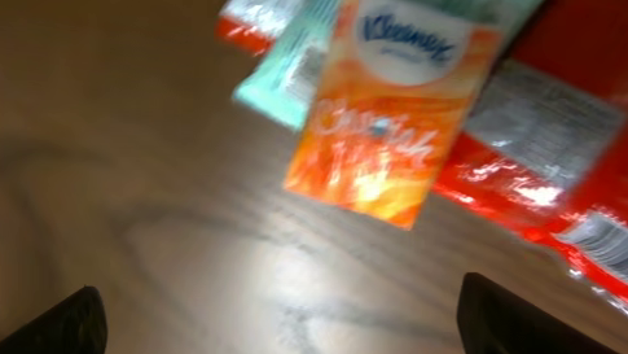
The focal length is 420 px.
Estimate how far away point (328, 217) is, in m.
0.20
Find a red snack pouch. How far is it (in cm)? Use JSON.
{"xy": [263, 5], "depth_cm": 18.1}
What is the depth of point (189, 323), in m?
0.24
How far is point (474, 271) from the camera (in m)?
0.19
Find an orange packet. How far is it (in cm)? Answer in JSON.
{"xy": [412, 55], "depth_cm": 13.1}
